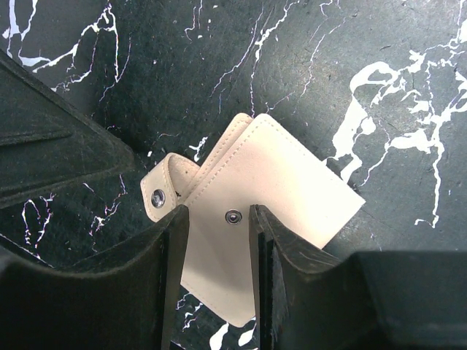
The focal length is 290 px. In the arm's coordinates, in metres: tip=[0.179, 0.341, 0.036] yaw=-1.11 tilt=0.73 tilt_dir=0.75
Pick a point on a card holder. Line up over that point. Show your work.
Card holder: pixel (258, 164)
Going straight down, the gripper lands at: (221, 206)
Offset right in the image ≈ 0.020 m
Offset up in the image ≈ 0.024 m
Image right, in the arm's axes = (cos(yaw), sin(yaw)) = (cos(-1.11), sin(-1.11)) = (0.445, -0.896)
Image up, in the arm's axes = (-sin(yaw), cos(yaw)) = (0.896, 0.445)
Move = offset right × image right + offset up × image up = 0.020 × (0.445, -0.896) + 0.024 × (0.896, 0.445) = (0.030, -0.007) m
New position = tip + move = (0.179, 0.341) + (0.030, -0.007) = (0.209, 0.334) m
Distance to move = √(0.030² + (-0.007)²) = 0.031 m
Lined up already (within 0.02 m)? 0.031 ≥ 0.02, so no
